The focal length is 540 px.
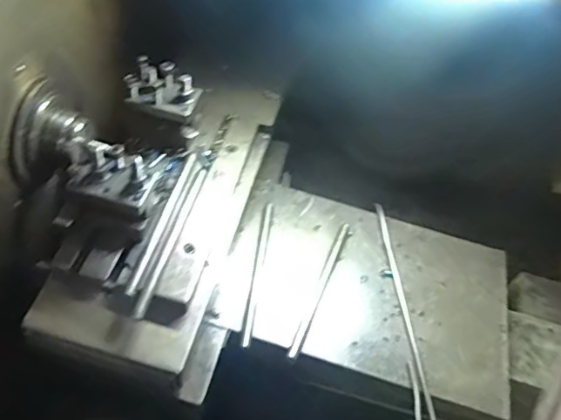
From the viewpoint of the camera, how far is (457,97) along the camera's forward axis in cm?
116.8

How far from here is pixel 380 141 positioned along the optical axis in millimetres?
1214

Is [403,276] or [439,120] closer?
[403,276]

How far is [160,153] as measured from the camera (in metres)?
0.802

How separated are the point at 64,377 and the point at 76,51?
475 millimetres

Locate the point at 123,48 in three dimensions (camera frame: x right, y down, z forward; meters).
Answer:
(-0.257, -0.264, 0.873)

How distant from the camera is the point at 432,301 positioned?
0.828m

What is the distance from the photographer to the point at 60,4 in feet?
2.341

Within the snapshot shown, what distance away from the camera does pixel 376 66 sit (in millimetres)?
1117

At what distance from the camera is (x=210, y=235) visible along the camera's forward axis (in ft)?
2.394

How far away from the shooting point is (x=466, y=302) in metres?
0.838

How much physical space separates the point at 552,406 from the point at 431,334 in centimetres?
49.4

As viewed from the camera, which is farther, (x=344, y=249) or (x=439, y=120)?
(x=439, y=120)

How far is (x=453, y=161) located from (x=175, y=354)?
0.839 m

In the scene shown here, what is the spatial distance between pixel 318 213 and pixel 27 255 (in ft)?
1.525

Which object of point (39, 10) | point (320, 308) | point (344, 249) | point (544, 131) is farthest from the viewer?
point (544, 131)

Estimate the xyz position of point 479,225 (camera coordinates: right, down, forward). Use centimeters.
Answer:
(45.7, 3.6, 127.4)

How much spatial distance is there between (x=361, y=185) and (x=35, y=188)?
0.741 metres

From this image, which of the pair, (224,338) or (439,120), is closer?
(224,338)

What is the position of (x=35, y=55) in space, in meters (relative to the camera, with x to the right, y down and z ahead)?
(-0.317, -0.200, 0.682)

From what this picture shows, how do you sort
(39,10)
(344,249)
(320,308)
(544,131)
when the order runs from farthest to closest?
(544,131) → (344,249) → (320,308) → (39,10)

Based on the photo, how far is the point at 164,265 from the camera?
26.56 inches

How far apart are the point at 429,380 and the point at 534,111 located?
2.257 ft
